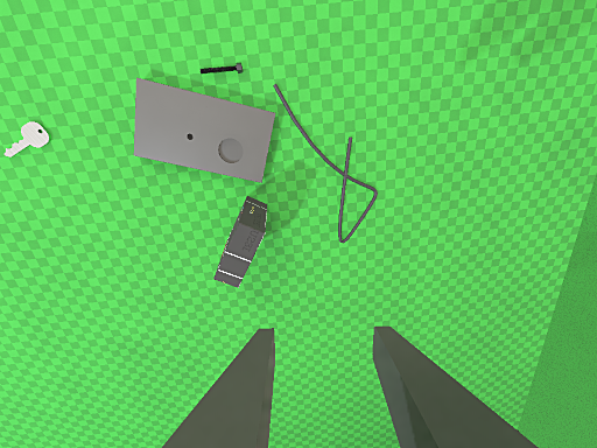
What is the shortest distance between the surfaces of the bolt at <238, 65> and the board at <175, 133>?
0.017 metres
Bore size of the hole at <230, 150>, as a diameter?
0.025 metres
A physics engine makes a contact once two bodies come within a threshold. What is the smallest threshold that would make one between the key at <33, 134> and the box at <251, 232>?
0.195 metres
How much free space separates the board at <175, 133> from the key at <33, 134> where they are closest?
0.083 metres
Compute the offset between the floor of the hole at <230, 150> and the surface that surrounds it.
0.004 metres
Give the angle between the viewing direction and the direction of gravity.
23°
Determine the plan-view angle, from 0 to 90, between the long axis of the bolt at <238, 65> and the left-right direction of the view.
5°
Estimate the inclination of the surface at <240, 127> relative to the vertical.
90°
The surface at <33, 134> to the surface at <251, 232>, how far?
0.237 metres
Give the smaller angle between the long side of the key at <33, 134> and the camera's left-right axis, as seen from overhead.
29°
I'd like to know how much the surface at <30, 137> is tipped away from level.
1°
